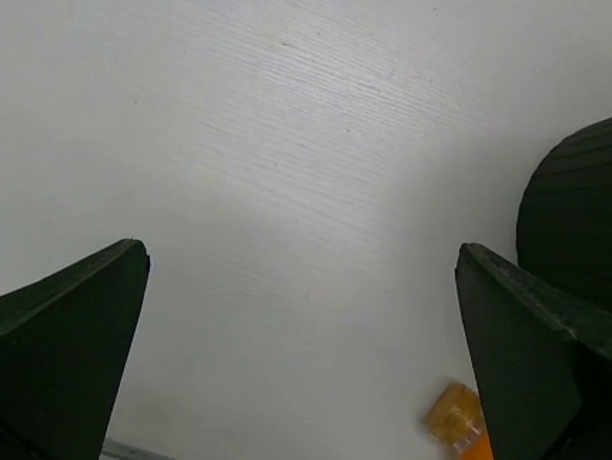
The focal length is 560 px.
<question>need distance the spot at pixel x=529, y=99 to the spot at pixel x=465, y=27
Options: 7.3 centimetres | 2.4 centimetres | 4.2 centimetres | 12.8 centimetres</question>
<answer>7.3 centimetres</answer>
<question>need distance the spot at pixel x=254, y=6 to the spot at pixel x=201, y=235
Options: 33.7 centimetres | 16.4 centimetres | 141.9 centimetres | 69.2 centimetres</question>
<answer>16.4 centimetres</answer>
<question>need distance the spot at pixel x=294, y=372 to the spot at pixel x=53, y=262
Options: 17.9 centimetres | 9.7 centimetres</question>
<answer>17.9 centimetres</answer>
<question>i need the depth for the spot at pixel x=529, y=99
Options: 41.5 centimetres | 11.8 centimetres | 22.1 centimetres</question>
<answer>41.5 centimetres</answer>
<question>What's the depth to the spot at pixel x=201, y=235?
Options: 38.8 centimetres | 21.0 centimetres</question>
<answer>38.8 centimetres</answer>
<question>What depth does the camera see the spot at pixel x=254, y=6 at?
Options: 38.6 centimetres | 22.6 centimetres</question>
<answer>38.6 centimetres</answer>
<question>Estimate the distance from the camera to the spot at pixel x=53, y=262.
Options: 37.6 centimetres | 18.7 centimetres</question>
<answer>37.6 centimetres</answer>
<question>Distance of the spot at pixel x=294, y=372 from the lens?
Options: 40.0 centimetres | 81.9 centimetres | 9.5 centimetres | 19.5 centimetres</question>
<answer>40.0 centimetres</answer>
